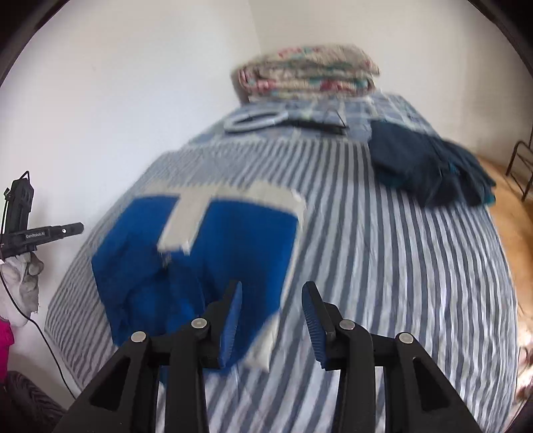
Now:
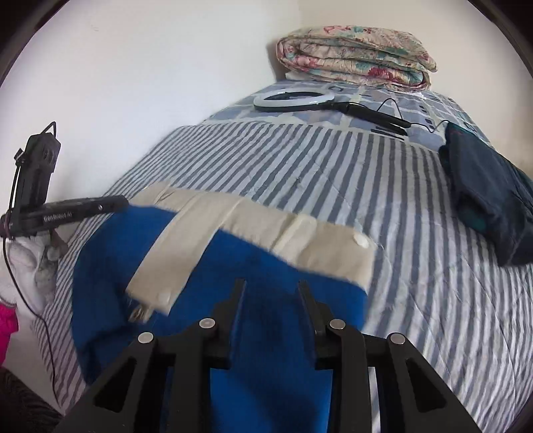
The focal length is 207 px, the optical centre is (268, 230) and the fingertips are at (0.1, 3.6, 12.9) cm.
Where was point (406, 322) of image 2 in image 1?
[337, 244]
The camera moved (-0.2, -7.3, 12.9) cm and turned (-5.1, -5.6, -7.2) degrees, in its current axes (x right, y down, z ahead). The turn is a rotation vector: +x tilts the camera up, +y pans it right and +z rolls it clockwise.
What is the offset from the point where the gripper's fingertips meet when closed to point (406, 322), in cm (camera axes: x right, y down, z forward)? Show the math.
Same point in image 1: (337, 244)
Lens distortion: too large to triangulate
Depth by eye ≈ 14.3 cm
Right of the camera ≈ 12.6 cm
Down from the camera ≈ 8.4 cm
Offset = (right, down, depth) - fingertips = (12.6, 8.4, 14.3) - (0.1, 3.6, 12.9) = (12.5, 4.8, 1.4) cm
If I closed now, would that point be between the fingertips? no
